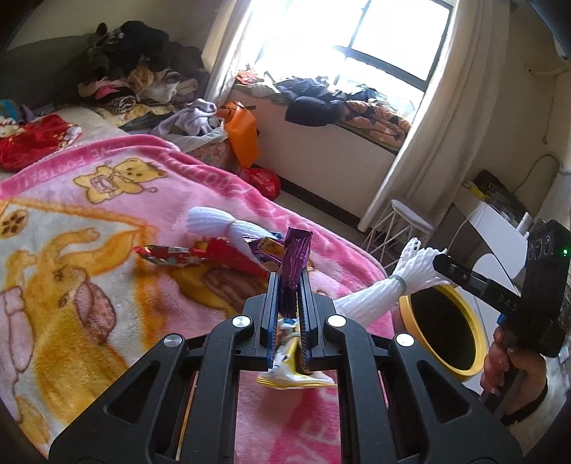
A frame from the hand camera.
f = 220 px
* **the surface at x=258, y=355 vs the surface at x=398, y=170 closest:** the surface at x=258, y=355
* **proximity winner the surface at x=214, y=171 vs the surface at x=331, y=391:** the surface at x=331, y=391
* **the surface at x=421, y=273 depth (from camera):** 0.181 m
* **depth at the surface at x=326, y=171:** 1.537 m
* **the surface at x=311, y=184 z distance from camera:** 1.628 m
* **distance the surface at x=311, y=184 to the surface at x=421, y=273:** 1.503 m
